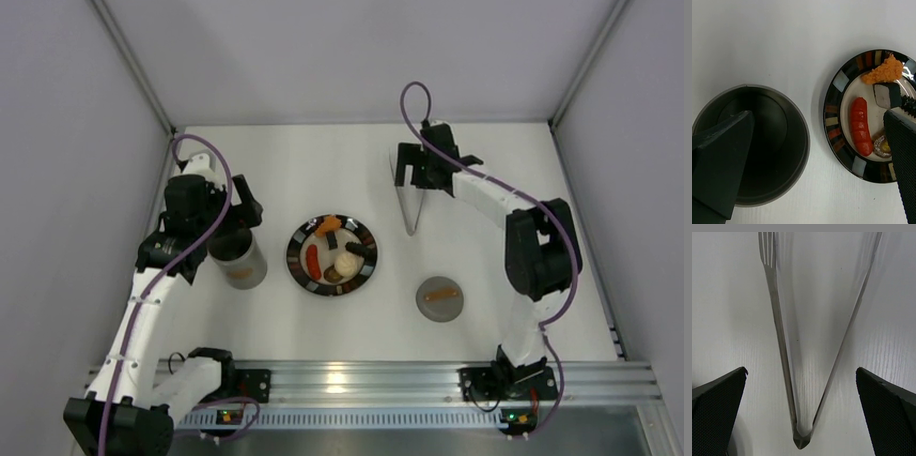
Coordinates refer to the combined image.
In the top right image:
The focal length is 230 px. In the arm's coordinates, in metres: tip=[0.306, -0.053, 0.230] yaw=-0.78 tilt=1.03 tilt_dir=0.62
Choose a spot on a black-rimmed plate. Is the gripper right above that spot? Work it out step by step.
Black-rimmed plate: pixel (831, 116)
Where the gripper would land: (797, 116)
Offset right in the picture ≈ 0.077 m
Offset up in the picture ≈ 0.002 m
Picture right, in the arm's axes = (cos(yaw), sin(yaw)) = (cos(-0.78), sin(-0.78)) = (0.711, -0.703)
Picture up, in the arm's axes = (-sin(yaw), cos(yaw)) = (0.703, 0.711)
Move = offset right × picture right + offset up × picture up = 0.077 × (0.711, -0.703) + 0.002 × (0.703, 0.711) = (0.056, -0.053) m
Target = tip + move = (0.306, -0.053) + (0.056, -0.053) = (0.362, -0.106) m
Length of the move = √(0.056² + (-0.053)²) = 0.077 m
Lined up (within 0.02 m)? 0.077 ≥ 0.02, so no
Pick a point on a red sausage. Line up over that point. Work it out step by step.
Red sausage: pixel (860, 126)
Where the gripper would land: (797, 116)
Offset right in the picture ≈ 0.123 m
Offset up in the picture ≈ -0.015 m
Picture right, in the arm's axes = (cos(yaw), sin(yaw)) = (cos(-0.78), sin(-0.78)) = (0.711, -0.703)
Picture up, in the arm's axes = (-sin(yaw), cos(yaw)) = (0.703, 0.711)
Move = offset right × picture right + offset up × picture up = 0.123 × (0.711, -0.703) + (-0.015) × (0.703, 0.711) = (0.077, -0.097) m
Target = tip + move = (0.306, -0.053) + (0.077, -0.097) = (0.383, -0.150) m
Length of the move = √(0.077² + (-0.097)²) = 0.124 m
Lined up before the move (within 0.02 m)? 0.124 ≥ 0.02, so no
